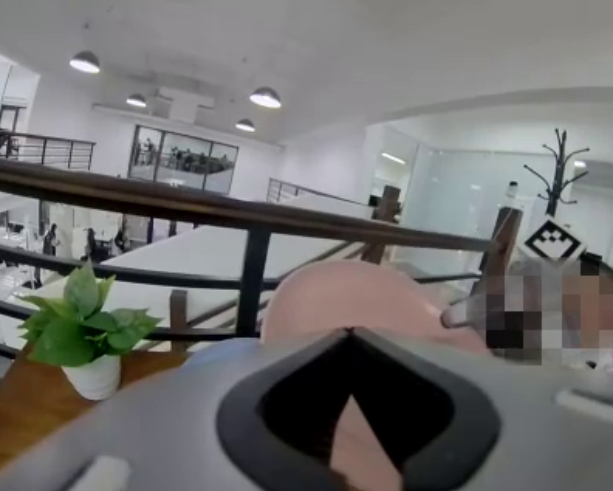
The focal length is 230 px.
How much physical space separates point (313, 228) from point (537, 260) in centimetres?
52.7

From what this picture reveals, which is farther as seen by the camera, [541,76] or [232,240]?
[232,240]

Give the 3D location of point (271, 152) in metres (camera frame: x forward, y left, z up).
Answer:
(6.324, 1.042, 2.624)

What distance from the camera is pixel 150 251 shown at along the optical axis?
72.48 inches

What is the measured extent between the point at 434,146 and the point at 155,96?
653.7 cm

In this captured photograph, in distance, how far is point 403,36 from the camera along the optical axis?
6.463ft

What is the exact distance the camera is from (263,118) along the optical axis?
5.693 meters

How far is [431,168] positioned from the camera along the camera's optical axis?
150.08 inches

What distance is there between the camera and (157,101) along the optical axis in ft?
15.650

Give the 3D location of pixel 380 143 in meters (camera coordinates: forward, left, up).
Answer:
(3.287, -1.132, 1.600)

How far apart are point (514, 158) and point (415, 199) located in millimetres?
1879

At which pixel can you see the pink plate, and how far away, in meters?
(339, 298), 0.243 meters

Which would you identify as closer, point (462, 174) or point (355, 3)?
point (355, 3)

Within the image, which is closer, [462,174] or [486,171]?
[486,171]

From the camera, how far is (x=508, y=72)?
104.1 cm

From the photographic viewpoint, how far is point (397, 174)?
3.971 metres

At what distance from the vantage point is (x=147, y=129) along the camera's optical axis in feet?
17.495

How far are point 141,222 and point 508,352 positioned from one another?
7.617 meters
